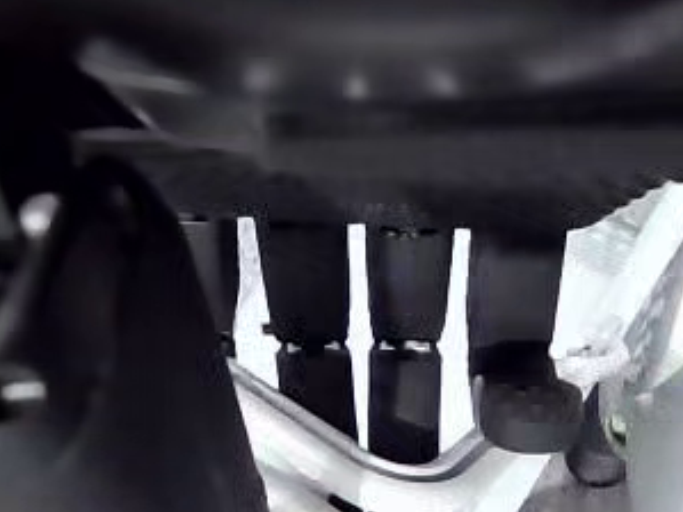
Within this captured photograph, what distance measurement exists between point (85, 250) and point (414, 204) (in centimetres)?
3.7

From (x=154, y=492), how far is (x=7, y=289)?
19 millimetres

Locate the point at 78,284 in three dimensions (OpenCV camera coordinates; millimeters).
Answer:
(-18, 2, 51)

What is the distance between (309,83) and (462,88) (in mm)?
12

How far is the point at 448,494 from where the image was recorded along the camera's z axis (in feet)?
0.37

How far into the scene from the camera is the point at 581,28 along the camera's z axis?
0.05 meters

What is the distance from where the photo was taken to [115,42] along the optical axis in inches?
2.04

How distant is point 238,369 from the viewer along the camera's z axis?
115 millimetres

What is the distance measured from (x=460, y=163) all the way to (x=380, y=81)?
1.5 centimetres

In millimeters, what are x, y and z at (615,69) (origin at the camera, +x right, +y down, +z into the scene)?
(21, -14, 53)

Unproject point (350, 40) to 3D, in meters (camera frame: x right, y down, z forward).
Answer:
(0.001, -0.015, 0.051)

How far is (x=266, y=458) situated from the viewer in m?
0.11

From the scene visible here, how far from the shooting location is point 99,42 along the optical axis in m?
0.05

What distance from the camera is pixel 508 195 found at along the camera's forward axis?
0.245 ft

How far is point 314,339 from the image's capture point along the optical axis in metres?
0.13

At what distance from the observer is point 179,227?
6.3 cm

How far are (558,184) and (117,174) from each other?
42 millimetres
